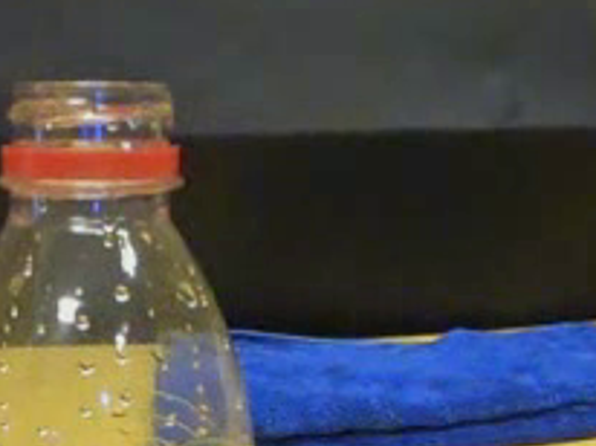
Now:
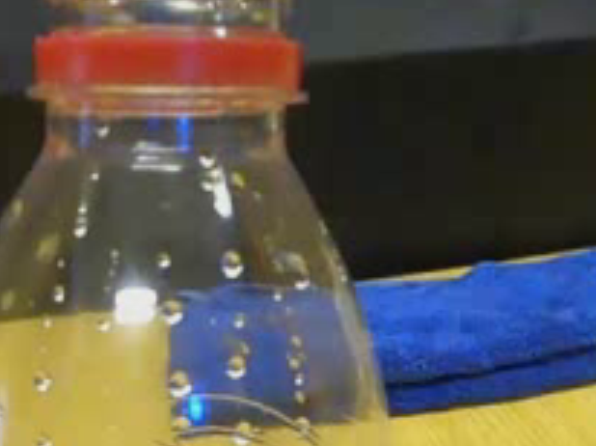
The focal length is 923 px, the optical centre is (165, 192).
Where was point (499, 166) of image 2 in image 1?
[479, 238]
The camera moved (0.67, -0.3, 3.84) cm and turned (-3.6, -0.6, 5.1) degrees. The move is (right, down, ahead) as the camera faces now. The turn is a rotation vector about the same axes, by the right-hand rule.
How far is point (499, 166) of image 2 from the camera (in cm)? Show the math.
In image 1: (479, 238)
Lens distortion: too large to triangulate
Depth ≈ 61.2 cm
